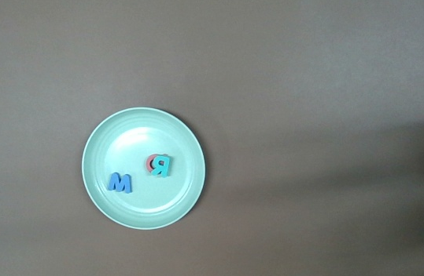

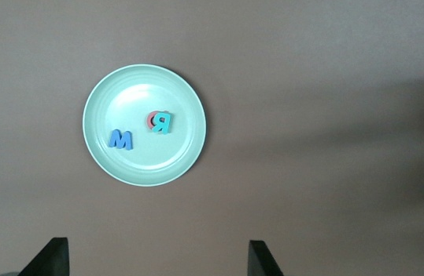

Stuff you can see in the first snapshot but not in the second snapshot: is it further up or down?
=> up
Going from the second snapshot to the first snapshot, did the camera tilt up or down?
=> up
